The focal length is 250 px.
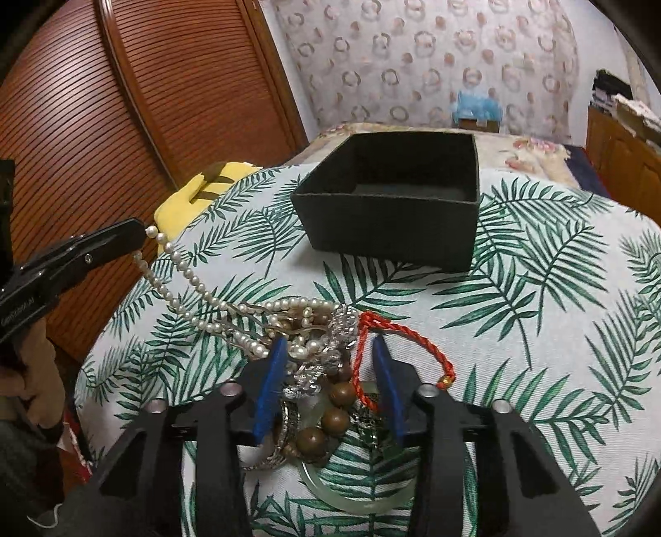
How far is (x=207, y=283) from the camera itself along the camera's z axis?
229mm

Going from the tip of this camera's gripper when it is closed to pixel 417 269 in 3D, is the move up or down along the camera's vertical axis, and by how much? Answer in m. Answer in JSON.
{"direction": "up", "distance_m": 0.043}

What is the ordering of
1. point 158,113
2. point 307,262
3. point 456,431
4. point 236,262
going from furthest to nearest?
point 158,113, point 236,262, point 307,262, point 456,431

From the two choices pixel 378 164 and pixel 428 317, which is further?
pixel 378 164

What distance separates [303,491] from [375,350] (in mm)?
84

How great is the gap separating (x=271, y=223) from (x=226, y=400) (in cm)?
22.3

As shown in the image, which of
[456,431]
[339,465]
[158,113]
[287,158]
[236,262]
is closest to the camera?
[456,431]

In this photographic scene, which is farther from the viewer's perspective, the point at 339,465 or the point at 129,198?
the point at 129,198

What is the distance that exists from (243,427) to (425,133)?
25.6 centimetres

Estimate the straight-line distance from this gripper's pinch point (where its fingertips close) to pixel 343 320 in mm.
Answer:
22

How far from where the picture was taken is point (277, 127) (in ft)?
3.625

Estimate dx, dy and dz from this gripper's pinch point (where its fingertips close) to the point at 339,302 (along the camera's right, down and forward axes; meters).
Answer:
(0.006, -0.020, 0.043)

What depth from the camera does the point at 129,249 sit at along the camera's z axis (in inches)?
4.51

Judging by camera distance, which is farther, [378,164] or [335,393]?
[378,164]

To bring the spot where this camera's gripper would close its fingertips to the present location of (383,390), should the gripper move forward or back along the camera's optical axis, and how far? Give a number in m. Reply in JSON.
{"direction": "back", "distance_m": 0.041}

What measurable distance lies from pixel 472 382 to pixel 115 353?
0.333 metres

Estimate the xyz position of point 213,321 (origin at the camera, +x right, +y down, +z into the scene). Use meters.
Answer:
(-0.095, 0.035, 0.192)

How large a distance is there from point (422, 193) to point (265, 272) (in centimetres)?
16.6

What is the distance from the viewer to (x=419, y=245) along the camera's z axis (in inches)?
6.24

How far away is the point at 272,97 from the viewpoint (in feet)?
3.339

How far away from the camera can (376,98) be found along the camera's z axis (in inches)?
63.88

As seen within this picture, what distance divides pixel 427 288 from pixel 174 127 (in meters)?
0.945

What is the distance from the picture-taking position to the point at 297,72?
1.639 m

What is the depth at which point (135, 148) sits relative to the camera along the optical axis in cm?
57.7

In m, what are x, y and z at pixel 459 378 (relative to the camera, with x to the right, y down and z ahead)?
(0.069, 0.053, 0.115)

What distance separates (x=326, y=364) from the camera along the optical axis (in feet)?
0.397

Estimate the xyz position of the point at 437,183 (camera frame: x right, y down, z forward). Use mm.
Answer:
(109, -96, 227)
